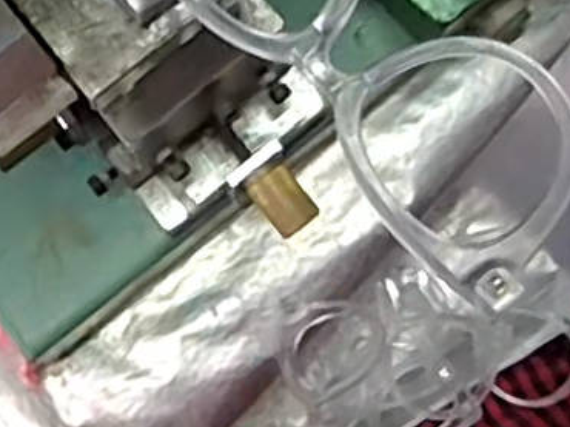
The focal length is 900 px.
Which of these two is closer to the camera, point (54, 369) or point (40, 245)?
point (40, 245)

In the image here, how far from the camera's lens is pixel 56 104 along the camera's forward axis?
0.274m

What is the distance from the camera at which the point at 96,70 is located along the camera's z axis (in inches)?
9.91

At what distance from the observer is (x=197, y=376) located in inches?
16.86

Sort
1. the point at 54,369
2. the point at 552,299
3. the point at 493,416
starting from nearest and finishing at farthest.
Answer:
the point at 54,369, the point at 493,416, the point at 552,299

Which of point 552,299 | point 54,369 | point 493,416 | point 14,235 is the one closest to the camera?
point 14,235

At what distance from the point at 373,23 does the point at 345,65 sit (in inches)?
0.90

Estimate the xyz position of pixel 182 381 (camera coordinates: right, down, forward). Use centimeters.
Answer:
(-4.8, 7.9, 42.7)

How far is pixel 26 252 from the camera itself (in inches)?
15.28

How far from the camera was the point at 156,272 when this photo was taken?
1.447 ft

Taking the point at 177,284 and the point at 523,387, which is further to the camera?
the point at 523,387

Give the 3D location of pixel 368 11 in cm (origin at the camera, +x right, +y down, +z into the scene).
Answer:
(3.8, -9.2, 40.8)

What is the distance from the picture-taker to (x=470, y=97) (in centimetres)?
45.6

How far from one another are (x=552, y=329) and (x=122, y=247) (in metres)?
0.267

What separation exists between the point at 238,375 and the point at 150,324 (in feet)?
0.159

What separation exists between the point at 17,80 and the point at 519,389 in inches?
15.19

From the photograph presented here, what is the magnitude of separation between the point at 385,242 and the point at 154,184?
0.130 meters

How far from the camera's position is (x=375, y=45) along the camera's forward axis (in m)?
0.410

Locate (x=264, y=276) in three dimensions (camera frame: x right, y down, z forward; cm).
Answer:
(-1.0, 3.0, 43.4)

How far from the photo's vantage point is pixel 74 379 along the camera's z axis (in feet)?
1.403

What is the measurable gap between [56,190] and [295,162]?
0.123 m

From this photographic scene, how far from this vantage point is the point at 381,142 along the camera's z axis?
45.1cm

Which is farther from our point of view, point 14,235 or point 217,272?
point 217,272
